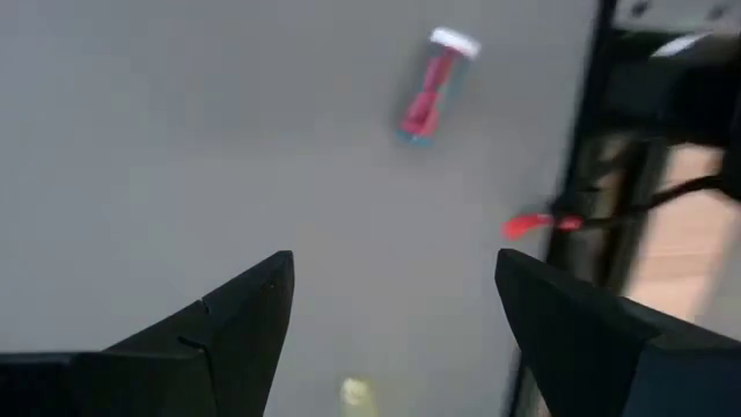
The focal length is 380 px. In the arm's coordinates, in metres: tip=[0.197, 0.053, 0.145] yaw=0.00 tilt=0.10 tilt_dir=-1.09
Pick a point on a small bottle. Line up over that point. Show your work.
Small bottle: pixel (454, 48)
Spot straight below the gripper: (373, 141)
Offset right in the picture: about 0.047 m
Offset up in the picture: about 0.053 m
Picture right, in the arm's axes = (cos(yaw), sin(yaw)) = (cos(0.00), sin(0.00)) = (1.000, 0.000)
Picture up, in the arm's axes = (-sin(yaw), cos(yaw)) = (0.000, 1.000)
Move = offset right * picture right + offset up * picture up = 0.047 * (1.000, 0.000) + 0.053 * (0.000, 1.000) = (0.047, 0.053) m
Goal = tip + move = (0.197, 0.053) + (0.047, 0.053) = (0.244, 0.106) m
Distance to move = sqrt(0.047^2 + 0.053^2) = 0.071 m
Lined up before the move (within 0.02 m)? 0.071 >= 0.02, so no
